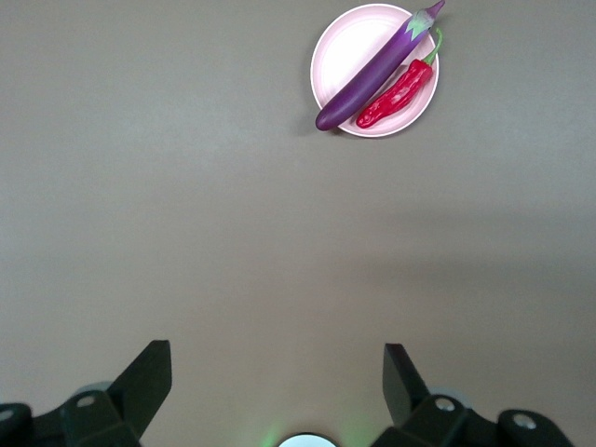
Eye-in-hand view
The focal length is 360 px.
Please tell me the depth of the point at column 397, row 231 as seen from the camera.
A: 50 inches
B: 25 inches
B: 25 inches
When you look at this picture and think about how far things are from the camera, which would you say is nearer, the point at column 323, row 122 or the point at column 317, row 243?
A: the point at column 317, row 243
B: the point at column 323, row 122
B: the point at column 323, row 122
how far the point at column 266, row 143 from the point at column 525, row 149
A: 35 inches
B: 73 inches
C: 150 inches
D: 17 inches
D: 17 inches
What's the z-distance of the point at column 266, row 143 from the camera?
A: 24 inches
B: 49 inches
C: 12 inches
D: 100 inches
A: 24 inches
